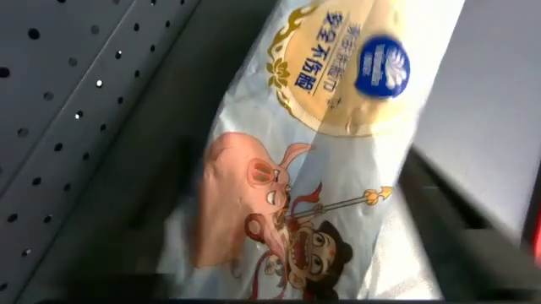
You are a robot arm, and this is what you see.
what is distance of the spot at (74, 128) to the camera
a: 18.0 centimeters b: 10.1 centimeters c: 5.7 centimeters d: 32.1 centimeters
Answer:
a
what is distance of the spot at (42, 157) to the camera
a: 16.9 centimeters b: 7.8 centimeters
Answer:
a
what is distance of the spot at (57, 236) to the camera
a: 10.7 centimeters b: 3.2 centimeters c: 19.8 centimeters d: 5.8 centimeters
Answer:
c
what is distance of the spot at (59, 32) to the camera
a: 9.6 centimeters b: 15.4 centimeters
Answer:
b
